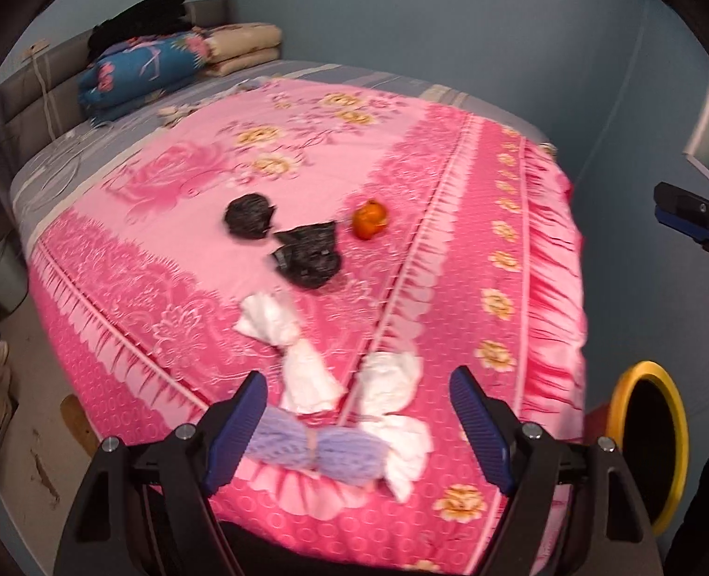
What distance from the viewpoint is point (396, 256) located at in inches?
15.35

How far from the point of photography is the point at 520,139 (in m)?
0.691

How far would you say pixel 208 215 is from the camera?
1.340 ft

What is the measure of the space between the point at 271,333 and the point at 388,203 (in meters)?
0.299

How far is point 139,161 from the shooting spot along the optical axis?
52.4cm

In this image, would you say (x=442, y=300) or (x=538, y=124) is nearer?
(x=442, y=300)

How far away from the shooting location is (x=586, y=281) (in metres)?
0.889

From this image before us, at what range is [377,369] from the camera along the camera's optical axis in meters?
0.263

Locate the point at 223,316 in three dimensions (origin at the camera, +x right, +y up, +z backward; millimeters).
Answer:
(-149, -31, -302)

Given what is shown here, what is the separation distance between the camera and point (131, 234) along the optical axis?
1.201ft

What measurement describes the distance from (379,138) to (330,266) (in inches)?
17.38

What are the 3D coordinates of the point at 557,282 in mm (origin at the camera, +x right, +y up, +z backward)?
(341, 12, -396)

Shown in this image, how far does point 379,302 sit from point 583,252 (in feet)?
3.972

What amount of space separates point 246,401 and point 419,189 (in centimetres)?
48.5

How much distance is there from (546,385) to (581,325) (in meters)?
0.167

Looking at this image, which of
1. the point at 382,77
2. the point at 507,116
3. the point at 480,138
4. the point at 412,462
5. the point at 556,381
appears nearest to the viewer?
the point at 412,462

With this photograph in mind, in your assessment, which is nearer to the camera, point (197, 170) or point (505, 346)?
point (505, 346)

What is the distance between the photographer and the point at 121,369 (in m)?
0.235

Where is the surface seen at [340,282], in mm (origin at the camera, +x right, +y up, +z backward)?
(-18, 7, -350)

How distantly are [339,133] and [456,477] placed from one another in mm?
688

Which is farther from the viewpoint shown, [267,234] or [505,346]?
[267,234]

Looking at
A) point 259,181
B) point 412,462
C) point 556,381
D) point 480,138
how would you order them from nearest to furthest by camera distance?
point 412,462 → point 556,381 → point 259,181 → point 480,138

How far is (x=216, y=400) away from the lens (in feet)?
0.785
